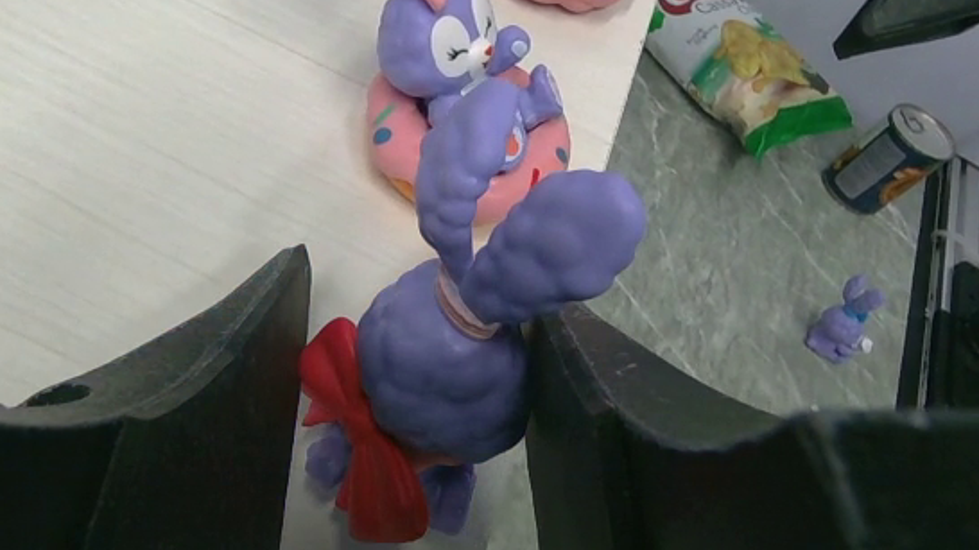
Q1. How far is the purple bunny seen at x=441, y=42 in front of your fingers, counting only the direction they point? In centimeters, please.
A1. 5.9 cm or so.

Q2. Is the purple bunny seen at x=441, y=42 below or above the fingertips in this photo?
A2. In the photo, the purple bunny seen at x=441, y=42 is above the fingertips.

